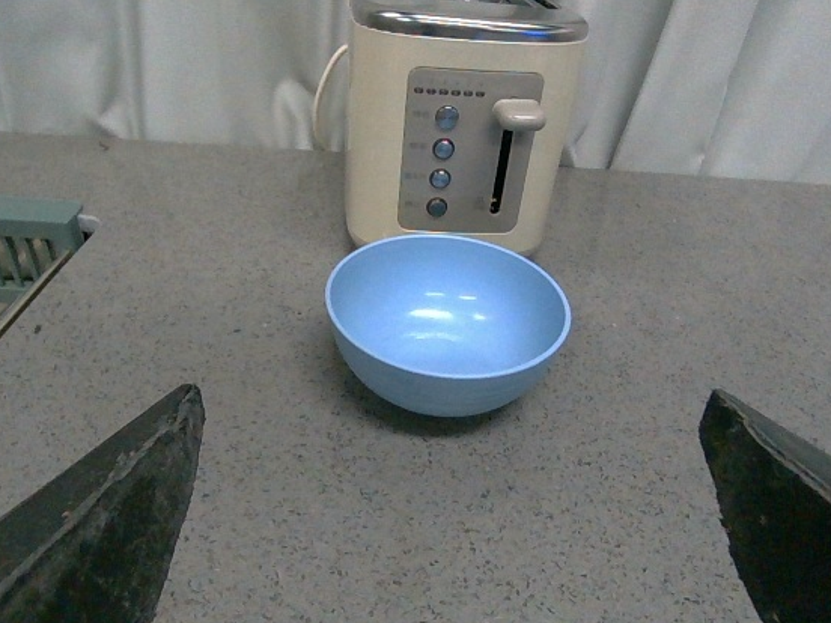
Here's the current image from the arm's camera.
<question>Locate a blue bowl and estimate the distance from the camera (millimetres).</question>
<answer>column 447, row 321, 405 mm</answer>
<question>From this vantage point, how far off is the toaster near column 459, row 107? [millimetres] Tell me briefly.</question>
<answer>It's roughly 389 mm from the lens.</answer>
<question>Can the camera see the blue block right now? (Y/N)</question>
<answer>N</answer>
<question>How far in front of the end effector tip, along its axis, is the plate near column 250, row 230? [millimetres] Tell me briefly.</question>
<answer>I'd need a view that shows the plate, and this one doesn't.</answer>
